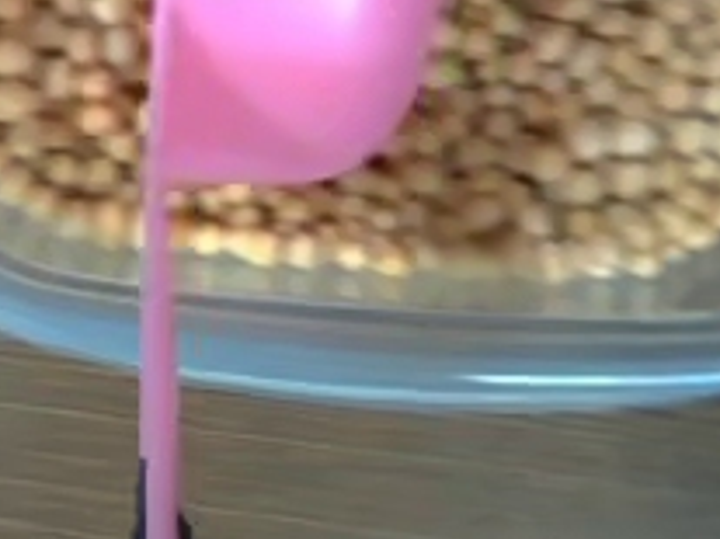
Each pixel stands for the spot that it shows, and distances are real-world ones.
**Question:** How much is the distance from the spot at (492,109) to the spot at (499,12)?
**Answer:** 16 mm

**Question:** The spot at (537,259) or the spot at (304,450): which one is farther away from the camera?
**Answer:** The spot at (304,450)

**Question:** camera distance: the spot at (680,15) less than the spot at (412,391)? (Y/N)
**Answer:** N

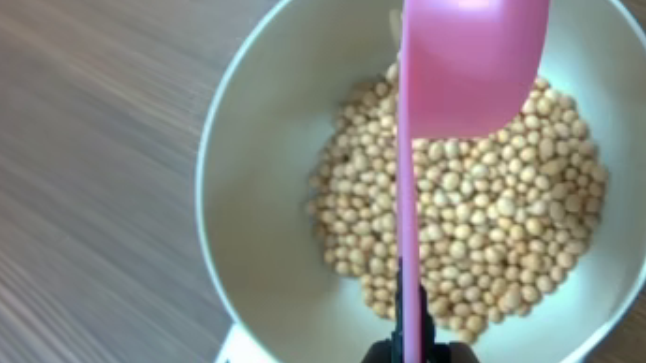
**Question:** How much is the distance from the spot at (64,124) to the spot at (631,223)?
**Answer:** 368 mm

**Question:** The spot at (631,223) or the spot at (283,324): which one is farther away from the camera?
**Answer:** The spot at (283,324)

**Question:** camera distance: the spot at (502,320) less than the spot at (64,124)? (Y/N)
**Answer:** Y

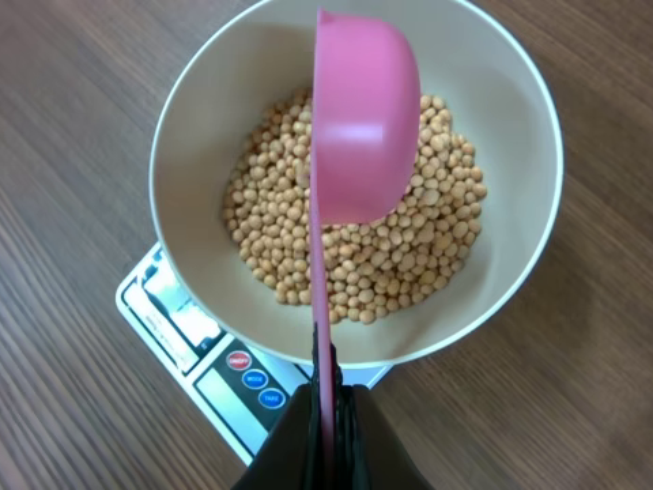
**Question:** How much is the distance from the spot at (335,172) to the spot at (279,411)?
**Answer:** 177 mm

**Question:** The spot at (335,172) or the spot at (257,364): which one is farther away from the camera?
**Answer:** The spot at (257,364)

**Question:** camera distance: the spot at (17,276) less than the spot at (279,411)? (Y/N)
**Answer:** N

